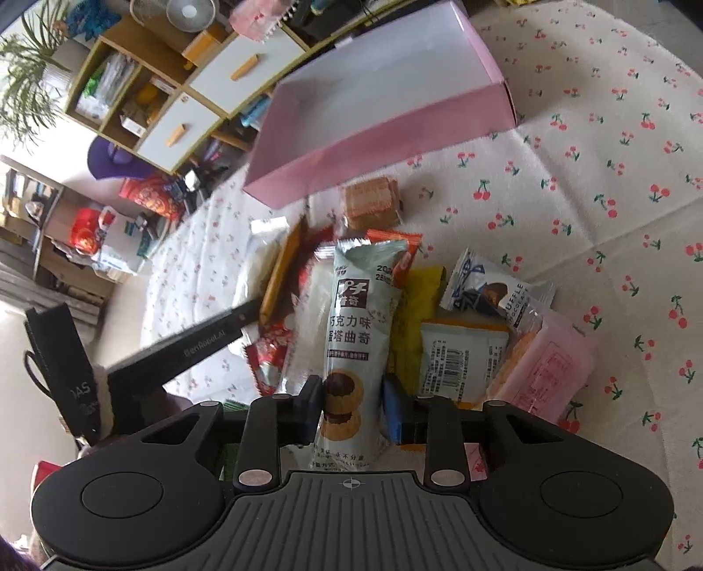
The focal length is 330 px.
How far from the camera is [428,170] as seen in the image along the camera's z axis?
0.24 meters

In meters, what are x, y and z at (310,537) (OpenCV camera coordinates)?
(-0.007, 0.037, 0.042)

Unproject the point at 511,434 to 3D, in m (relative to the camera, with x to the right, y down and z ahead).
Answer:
(0.039, 0.032, 0.069)

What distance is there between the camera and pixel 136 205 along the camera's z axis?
58.40 inches

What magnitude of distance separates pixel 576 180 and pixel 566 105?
0.253 feet

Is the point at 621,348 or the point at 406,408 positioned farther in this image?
the point at 621,348

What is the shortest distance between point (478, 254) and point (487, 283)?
2.4cm

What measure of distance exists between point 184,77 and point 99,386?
3.800ft

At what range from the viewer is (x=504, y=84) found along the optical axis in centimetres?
16.9

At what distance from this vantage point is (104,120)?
83.7cm

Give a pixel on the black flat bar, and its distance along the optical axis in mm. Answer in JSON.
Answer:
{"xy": [193, 343], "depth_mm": 181}

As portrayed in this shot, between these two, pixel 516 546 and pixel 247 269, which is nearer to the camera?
pixel 516 546

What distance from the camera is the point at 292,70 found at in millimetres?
887

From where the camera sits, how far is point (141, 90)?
892 mm

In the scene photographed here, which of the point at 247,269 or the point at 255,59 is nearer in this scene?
the point at 247,269

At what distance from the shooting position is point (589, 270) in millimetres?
150

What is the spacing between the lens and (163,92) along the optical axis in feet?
3.07

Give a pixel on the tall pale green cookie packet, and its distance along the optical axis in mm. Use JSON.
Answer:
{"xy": [358, 324], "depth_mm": 129}

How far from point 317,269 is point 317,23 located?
949 millimetres
